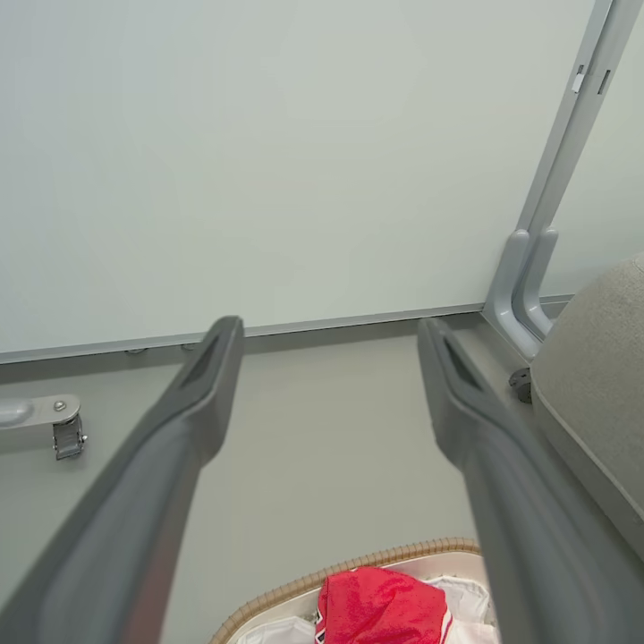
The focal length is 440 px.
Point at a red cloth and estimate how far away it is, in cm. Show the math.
Position in the image: (378, 606)
Edges: (318, 605), (446, 605)
Size in the image = 446 - 318 = 128 px
Physical size ~ 11.6 cm
Distance from the camera = focal length * physical size / size in the image = 440 * 11.6 / 128 = 39.9 cm
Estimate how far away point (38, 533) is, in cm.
54.6
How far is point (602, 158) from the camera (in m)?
0.74
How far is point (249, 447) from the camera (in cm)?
67.8
